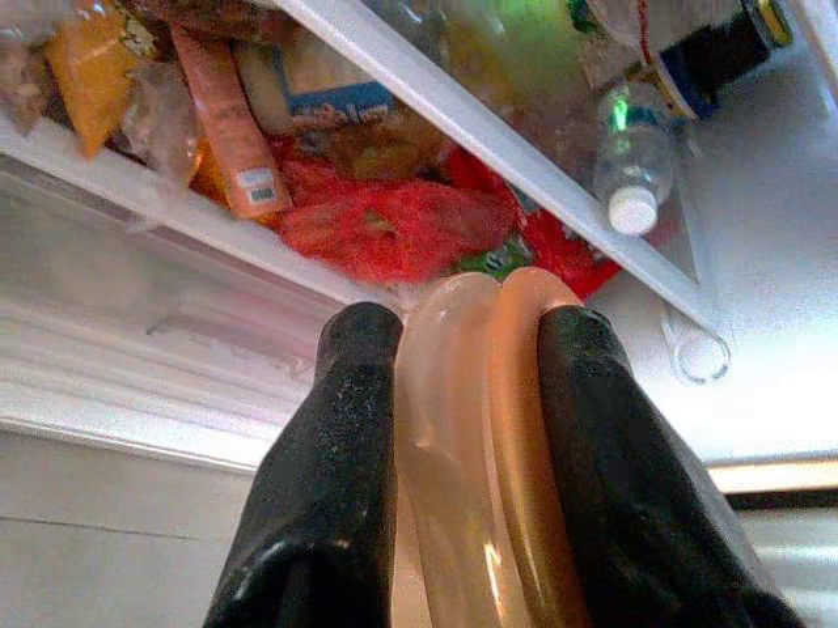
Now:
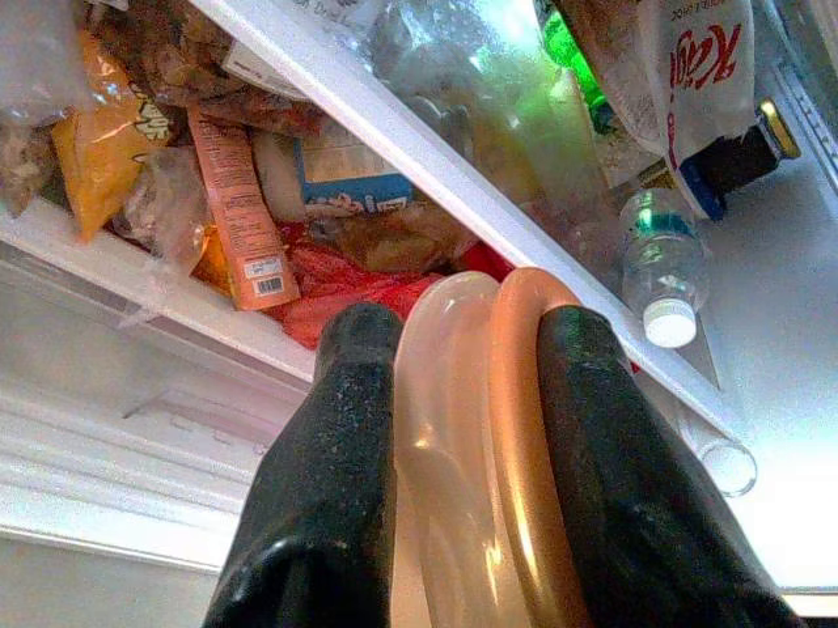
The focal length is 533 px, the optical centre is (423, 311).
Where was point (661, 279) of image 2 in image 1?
[628, 170]
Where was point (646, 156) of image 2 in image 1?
[627, 51]
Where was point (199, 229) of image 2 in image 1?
[192, 142]
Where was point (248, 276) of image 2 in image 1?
[241, 186]
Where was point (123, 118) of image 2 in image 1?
[110, 34]
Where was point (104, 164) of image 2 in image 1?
[97, 81]
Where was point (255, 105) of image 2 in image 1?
[233, 16]
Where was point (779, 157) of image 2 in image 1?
[770, 46]
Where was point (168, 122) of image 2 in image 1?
[152, 37]
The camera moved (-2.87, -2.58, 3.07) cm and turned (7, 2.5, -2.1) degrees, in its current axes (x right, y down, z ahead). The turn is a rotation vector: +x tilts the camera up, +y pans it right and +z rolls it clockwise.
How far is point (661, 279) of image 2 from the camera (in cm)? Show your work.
Same point in image 1: (628, 170)
Lens distortion: small
With the camera's turn undone = (628, 170) rotated by (-7, -2.5, 2.1) degrees = (601, 246)
Disparity in x = 601 − 661 = -60 px
Pixels from centre = 601 − 423 = 178 px
Depth = (focal length × move right − pixels from centre × move ahead) / disparity = (533 × (-2.87) − 178 × 3.07) / (-60) = (-1529.71 − 546.46) / (-60) = -2076.17 / (-60) = 34.6 cm
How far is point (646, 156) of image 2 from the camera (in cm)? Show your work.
Same point in image 1: (627, 51)
Lens distortion: small
With the camera's turn undone = (627, 51) rotated by (-7, -2.5, 2.1) degrees = (599, 137)
Disparity in x = 599 − 646 = -47 px
Pixels from centre = 599 − 423 = 176 px
Depth = (focal length × move right − pixels from centre × move ahead) / disparity = (533 × (-2.87) − 176 × 3.07) / (-47) = (-1529.71 − 540.32) / (-47) = -2070.03 / (-47) = 44.0 cm
